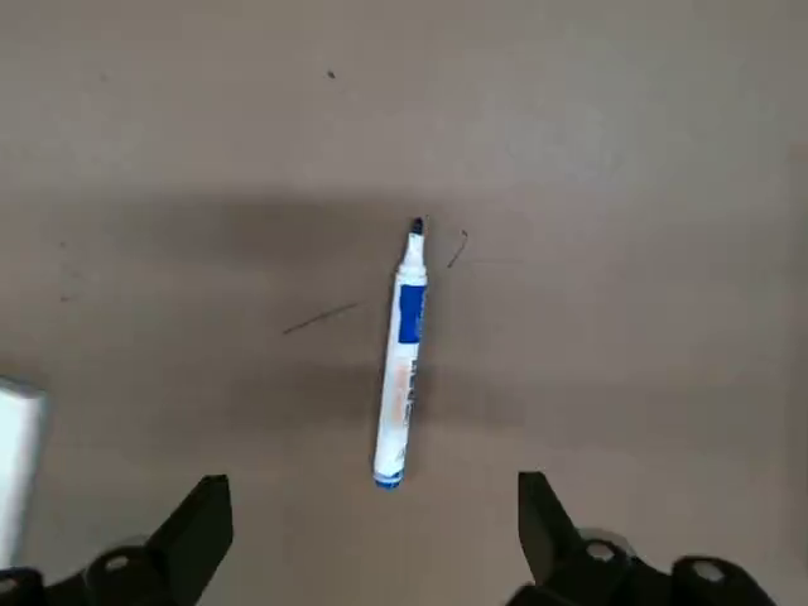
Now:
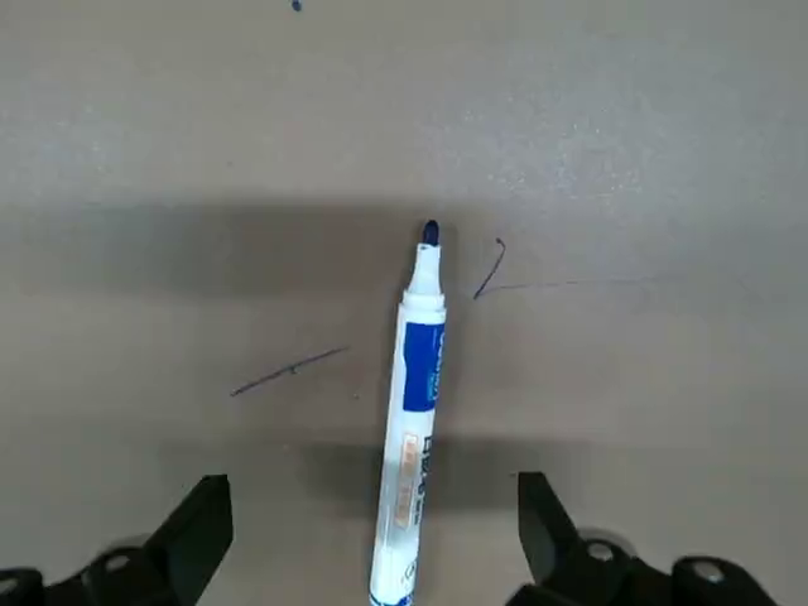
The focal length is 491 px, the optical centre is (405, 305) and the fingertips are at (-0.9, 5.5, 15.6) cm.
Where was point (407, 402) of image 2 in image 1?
[400, 338]
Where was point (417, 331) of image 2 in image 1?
[408, 290]
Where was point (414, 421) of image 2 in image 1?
[405, 351]
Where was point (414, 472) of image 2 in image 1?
[405, 385]
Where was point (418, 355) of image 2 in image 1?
[409, 307]
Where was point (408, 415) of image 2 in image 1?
[401, 347]
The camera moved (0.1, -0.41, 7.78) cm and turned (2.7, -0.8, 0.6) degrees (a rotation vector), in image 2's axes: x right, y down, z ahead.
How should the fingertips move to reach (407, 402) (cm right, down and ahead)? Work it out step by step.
Same point in image 1: (400, 338)
Lens distortion: small
With the camera's turn undone = (400, 338) rotated by (-2.7, 0.8, -0.6) degrees = (407, 361)
Disparity in y = 361 - 402 = -41 px
Pixels from centre = 361 - 305 = 56 px
Depth = (focal length * move down - pixels from centre * move ahead) / disparity = (491 * (-0.41) - 56 * 7.78) / (-41) = (-201.31 - 435.68) / (-41) = -636.99 / (-41) = 15.5 cm
Right of the camera = (x - centre x) * depth / focal length = (407 - 405) * 15.5 / 491 = 0.1 cm
Down from the camera = (y - centre y) * depth / focal length = (402 - 305) * 15.5 / 491 = 3.1 cm
Offset = (right, down, depth) - fingertips = (0.1, 3.1, 15.5) - (-0.9, 5.5, 15.6) = (1.0, -2.4, -0.1) cm
Between the fingers? no
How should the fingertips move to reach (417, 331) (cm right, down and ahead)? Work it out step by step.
Same point in image 1: (408, 290)
Lens distortion: small
With the camera's turn undone = (408, 290) rotated by (-2.7, 0.8, -0.6) degrees = (415, 313)
Disparity in y = 313 - 331 = -18 px
Pixels from centre = 313 - 305 = 8 px
Depth = (focal length * move down - pixels from centre * move ahead) / disparity = (491 * (-0.41) - 8 * 7.78) / (-18) = (-201.31 - 62.24) / (-18) = -263.55 / (-18) = 14.6 cm
Right of the camera = (x - centre x) * depth / focal length = (417 - 405) * 14.6 / 491 = 0.4 cm
Down from the camera = (y - centre y) * depth / focal length = (331 - 305) * 14.6 / 491 = 0.8 cm
Offset = (right, down, depth) - fingertips = (0.4, 0.8, 14.6) - (-0.9, 5.5, 15.6) = (1.3, -4.7, -1.0) cm
Between the fingers? no
